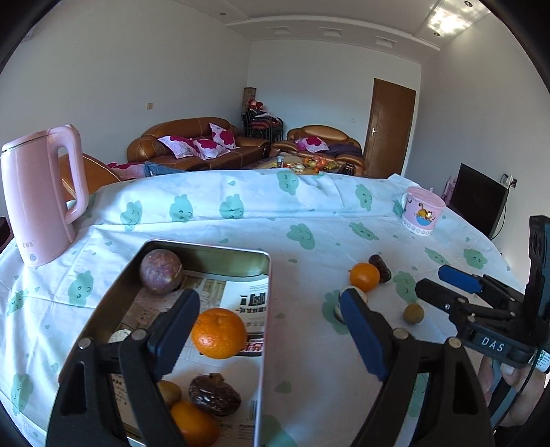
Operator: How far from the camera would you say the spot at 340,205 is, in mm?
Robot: The distance from the camera to the spot at 340,205 is 411 mm.
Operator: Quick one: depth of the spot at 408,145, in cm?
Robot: The spot at 408,145 appears at a camera distance of 320.6 cm.
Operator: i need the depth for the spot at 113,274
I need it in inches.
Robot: The camera sees the spot at 113,274 at a depth of 8.6 in.
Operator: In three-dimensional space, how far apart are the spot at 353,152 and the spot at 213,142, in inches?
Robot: A straight line from the spot at 353,152 to the spot at 213,142 would be 86.6 in long.
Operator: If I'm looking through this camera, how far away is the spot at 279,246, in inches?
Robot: The spot at 279,246 sits 12.3 in from the camera.
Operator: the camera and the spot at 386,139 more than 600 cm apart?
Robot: no
